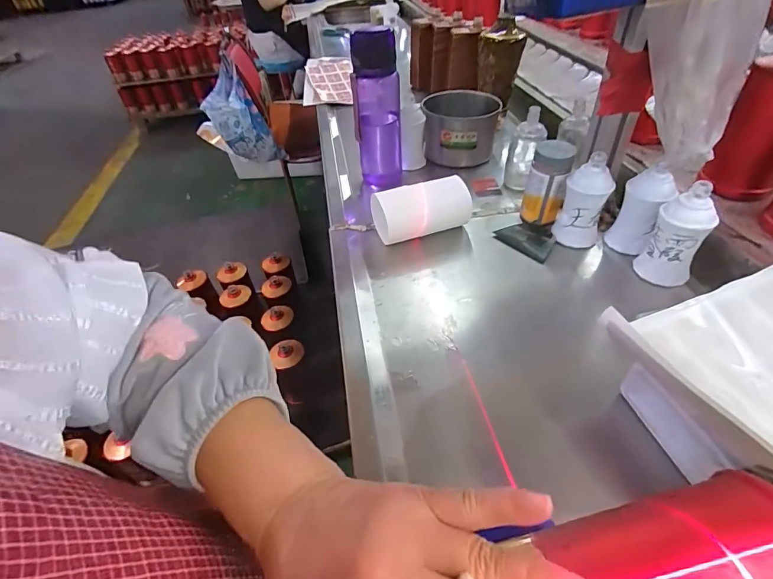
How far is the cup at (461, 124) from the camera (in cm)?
74.1
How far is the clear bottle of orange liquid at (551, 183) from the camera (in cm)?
56.6
